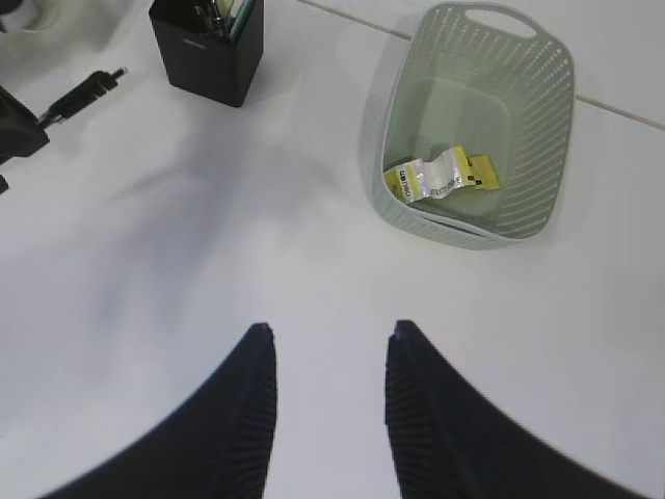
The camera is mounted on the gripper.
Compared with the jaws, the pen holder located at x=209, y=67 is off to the left.
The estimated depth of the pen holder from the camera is 45.0 centimeters.
